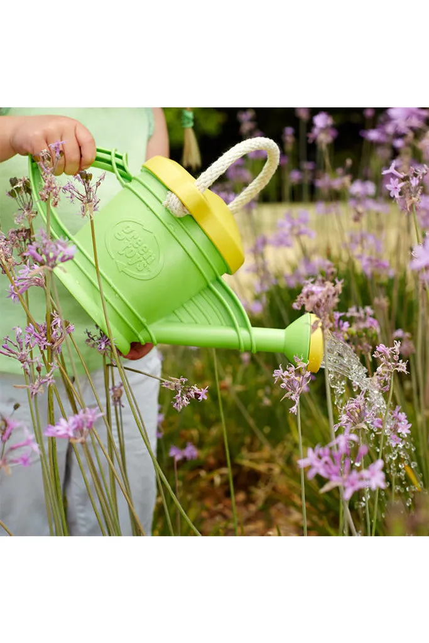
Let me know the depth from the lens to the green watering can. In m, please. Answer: Around 0.721 m
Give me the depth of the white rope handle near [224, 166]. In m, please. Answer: Around 0.690 m
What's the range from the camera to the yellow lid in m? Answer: Around 0.708 m
